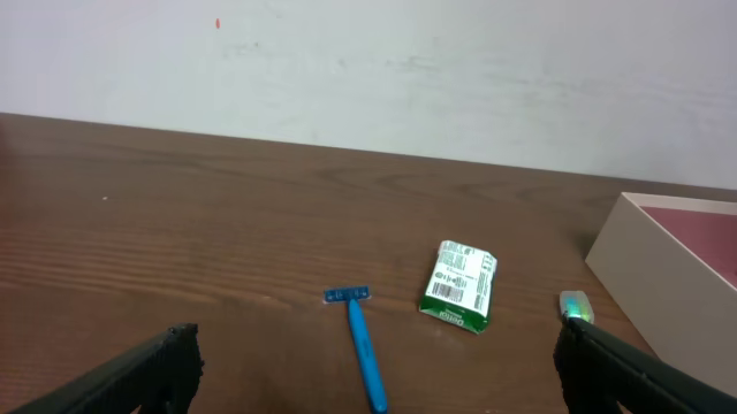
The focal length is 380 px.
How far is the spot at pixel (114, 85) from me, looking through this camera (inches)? I'd estimate 22.3 inches.
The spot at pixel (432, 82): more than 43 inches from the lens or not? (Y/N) N
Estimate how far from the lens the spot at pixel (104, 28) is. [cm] Close to 52.3 centimetres.
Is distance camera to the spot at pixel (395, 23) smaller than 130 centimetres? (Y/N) Y
